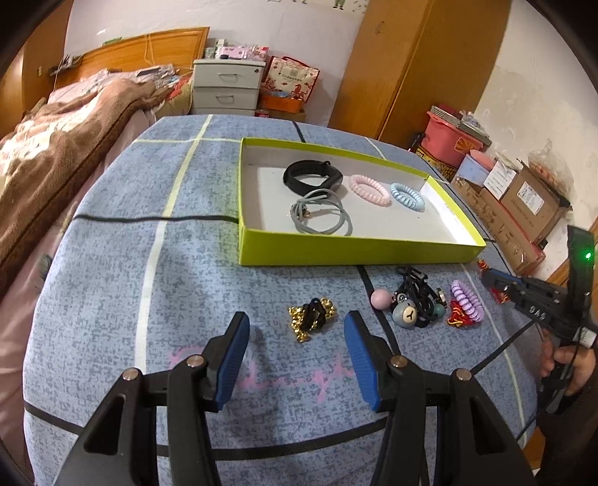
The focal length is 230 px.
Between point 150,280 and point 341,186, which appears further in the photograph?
point 341,186

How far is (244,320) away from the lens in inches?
4.32

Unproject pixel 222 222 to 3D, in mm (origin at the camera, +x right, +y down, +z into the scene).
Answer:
(-58, -27, 174)

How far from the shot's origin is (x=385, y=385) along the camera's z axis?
0.067m

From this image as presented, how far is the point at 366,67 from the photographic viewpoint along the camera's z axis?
1008 millimetres

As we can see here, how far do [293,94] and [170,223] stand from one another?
1599 millimetres

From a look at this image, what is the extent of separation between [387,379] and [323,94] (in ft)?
6.318

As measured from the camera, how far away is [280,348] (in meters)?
0.125

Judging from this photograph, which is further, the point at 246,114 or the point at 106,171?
the point at 246,114

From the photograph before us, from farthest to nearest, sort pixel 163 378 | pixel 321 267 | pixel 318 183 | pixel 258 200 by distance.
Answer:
pixel 318 183 > pixel 258 200 > pixel 321 267 > pixel 163 378

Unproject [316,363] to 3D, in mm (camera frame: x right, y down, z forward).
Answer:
(12, 62, 122)

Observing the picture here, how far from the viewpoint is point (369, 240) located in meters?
0.153

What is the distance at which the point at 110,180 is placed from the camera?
6.94 inches

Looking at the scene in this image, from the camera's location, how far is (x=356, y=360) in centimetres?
9.3

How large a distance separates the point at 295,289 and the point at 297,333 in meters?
0.032

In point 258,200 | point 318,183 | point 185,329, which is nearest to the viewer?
point 185,329

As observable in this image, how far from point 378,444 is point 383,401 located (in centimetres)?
6.8

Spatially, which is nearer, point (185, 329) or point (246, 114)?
point (185, 329)

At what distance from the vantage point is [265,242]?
5.44 inches

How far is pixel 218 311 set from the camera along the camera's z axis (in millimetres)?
130

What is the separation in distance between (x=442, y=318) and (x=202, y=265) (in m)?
0.198

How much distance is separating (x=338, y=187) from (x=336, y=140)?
0.171 meters

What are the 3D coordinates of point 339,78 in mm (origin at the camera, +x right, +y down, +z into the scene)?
(339, -1382, 1358)
